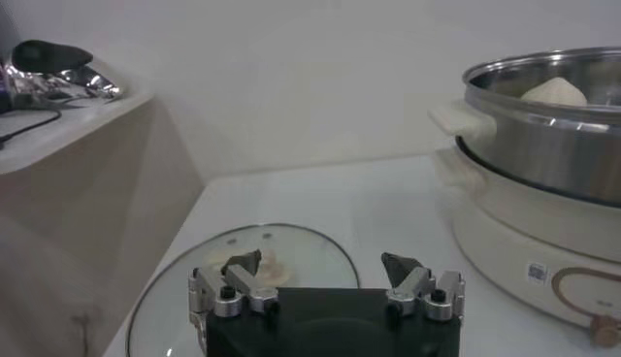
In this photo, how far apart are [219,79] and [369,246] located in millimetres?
430

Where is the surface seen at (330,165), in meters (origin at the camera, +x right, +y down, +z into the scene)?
(0.040, -0.031, 0.694)

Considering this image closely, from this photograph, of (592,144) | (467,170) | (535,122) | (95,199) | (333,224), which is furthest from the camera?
(95,199)

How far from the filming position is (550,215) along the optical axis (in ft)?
0.913

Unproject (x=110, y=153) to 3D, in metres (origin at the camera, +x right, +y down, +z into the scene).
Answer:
(-0.448, -0.057, 0.702)

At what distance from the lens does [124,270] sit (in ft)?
2.826

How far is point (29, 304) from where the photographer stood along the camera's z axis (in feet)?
3.053

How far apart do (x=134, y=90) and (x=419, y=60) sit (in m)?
0.558

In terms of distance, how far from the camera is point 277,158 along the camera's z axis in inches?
27.75

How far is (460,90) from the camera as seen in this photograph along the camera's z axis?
0.630 meters

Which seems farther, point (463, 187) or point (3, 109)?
point (3, 109)

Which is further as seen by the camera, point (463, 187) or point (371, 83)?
point (371, 83)

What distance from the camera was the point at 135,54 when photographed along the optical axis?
0.607 m

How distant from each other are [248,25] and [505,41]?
47.0cm

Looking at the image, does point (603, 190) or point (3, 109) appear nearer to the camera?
point (603, 190)

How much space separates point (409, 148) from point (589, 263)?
1.431ft

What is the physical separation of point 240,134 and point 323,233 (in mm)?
309

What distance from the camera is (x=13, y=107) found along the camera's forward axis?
580mm

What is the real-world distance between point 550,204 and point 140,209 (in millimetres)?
798

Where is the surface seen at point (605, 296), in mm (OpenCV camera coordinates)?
(257, 102, 277)

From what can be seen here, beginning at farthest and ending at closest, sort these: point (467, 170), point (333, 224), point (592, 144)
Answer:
point (333, 224)
point (467, 170)
point (592, 144)

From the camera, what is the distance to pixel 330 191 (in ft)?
1.968

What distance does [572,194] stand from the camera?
10.05 inches
